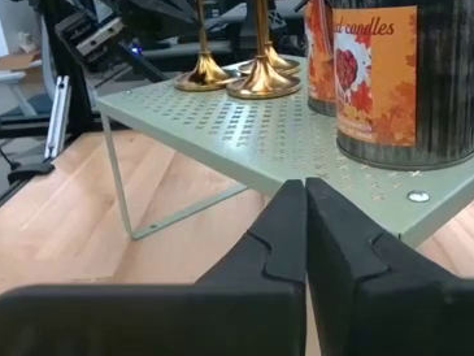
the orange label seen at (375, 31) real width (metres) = 0.036
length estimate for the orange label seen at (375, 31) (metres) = 0.057
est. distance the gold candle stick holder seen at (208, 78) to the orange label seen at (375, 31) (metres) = 0.244
